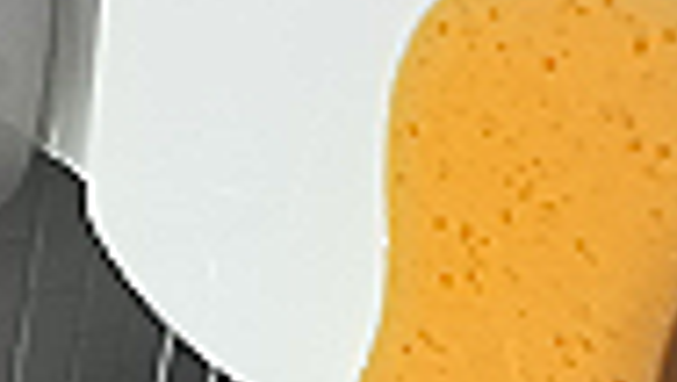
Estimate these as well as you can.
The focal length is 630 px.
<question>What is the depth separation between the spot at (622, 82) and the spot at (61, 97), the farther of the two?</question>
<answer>Approximately 400 mm.</answer>
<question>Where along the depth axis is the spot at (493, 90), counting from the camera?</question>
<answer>Approximately 194 mm.</answer>
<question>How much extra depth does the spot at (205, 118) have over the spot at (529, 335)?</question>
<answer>Approximately 206 mm.</answer>
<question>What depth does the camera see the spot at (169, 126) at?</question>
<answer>Approximately 416 mm.</answer>
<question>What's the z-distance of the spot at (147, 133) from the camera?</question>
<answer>Approximately 430 mm.</answer>
